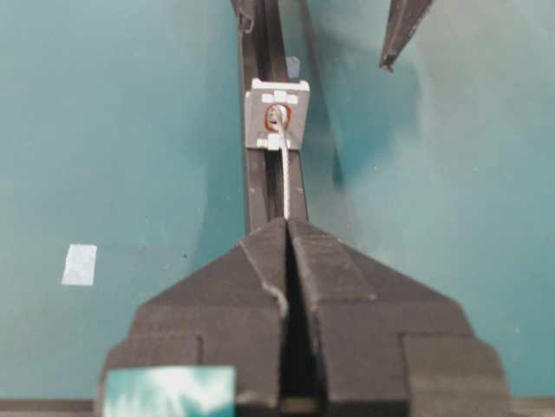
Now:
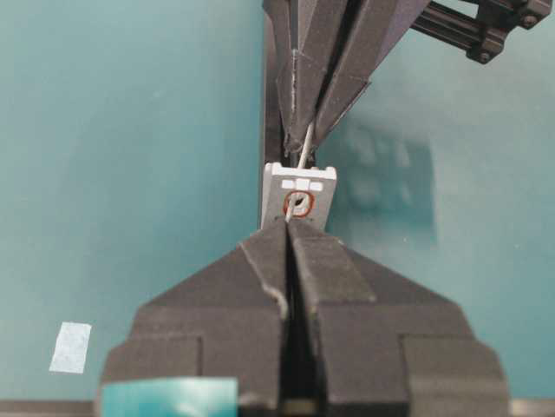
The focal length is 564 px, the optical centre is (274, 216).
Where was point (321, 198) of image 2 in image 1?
[297, 111]
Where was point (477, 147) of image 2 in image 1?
[437, 87]
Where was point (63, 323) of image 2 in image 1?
[71, 245]
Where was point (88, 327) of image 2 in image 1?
[94, 247]
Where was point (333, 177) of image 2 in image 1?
[306, 89]
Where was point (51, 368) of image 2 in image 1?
[63, 282]
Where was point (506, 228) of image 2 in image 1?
[466, 153]
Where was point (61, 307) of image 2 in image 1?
[67, 232]
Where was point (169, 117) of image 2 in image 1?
[152, 71]
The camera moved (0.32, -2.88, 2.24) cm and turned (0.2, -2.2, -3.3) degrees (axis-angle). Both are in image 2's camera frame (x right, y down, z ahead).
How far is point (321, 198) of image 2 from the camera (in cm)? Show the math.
Match in image 1: (297, 111)
Lens distortion: small
Corrected for the turn = (297, 111) rotated by (-0.2, 2.2, 3.3) degrees = (325, 115)
Disparity in y = 115 - 198 = -83 px
Pixels from centre = 115 - 216 = -101 px
Depth = (focal length * move down - pixels from centre * move ahead) / disparity = (564 * (-2.88) - (-101) * 2.24) / (-83) = (-1624.32 - (-226.24)) / (-83) = -1398.08 / (-83) = 16.8 cm
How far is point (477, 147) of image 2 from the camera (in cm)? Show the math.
Match in image 1: (437, 87)
Lens distortion: small
Corrected for the turn = (437, 87) rotated by (-0.2, 2.2, 3.3) degrees = (468, 98)
Disparity in y = 98 - 147 = -49 px
Pixels from centre = 98 - 216 = -118 px
Depth = (focal length * move down - pixels from centre * move ahead) / disparity = (564 * (-2.88) - (-118) * 2.24) / (-49) = (-1624.32 - (-264.32)) / (-49) = -1360 / (-49) = 27.8 cm
